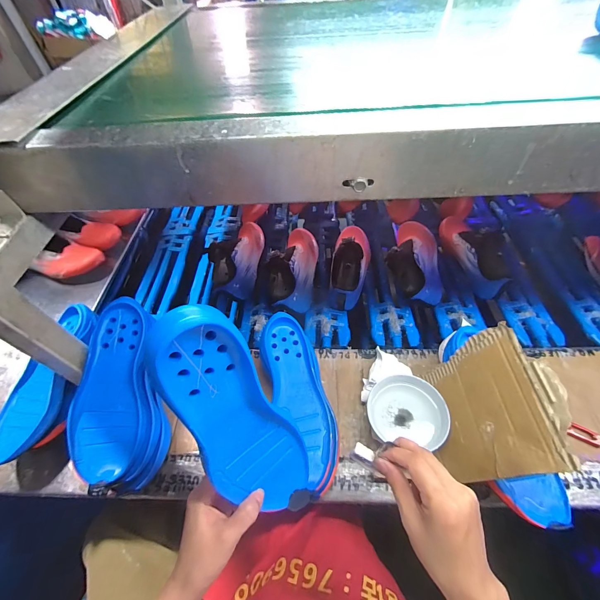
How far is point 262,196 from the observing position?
1.133 ft

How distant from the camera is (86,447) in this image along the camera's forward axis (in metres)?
0.42

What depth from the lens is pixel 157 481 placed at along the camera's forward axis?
0.46 meters

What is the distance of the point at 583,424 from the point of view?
0.47 metres

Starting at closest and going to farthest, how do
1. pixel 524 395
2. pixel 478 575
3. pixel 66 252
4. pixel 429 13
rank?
pixel 478 575 → pixel 524 395 → pixel 429 13 → pixel 66 252

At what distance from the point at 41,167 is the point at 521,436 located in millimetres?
609

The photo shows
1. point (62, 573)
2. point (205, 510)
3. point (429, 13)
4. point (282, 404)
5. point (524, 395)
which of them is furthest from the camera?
point (62, 573)

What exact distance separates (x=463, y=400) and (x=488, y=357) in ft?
0.23

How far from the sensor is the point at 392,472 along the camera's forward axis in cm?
30.5

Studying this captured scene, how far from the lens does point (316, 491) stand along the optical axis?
1.300ft

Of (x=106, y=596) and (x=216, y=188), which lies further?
(x=106, y=596)

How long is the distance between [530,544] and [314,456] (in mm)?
1004

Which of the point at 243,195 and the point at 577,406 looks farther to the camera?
the point at 577,406

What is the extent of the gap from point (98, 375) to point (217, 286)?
0.945ft

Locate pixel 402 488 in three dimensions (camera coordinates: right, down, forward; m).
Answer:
(0.101, 0.186, 0.295)

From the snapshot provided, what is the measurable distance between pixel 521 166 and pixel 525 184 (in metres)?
0.03

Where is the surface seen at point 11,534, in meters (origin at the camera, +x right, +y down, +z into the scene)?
(-0.633, 0.515, 0.658)

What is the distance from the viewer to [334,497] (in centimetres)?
42.5

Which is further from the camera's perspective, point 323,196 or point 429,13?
point 429,13

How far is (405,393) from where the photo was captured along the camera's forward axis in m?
0.46

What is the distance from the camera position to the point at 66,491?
1.493 ft

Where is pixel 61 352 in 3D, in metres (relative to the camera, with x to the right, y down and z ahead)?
(-0.333, 0.074, 0.419)

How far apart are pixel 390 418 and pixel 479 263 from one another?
15.51 inches
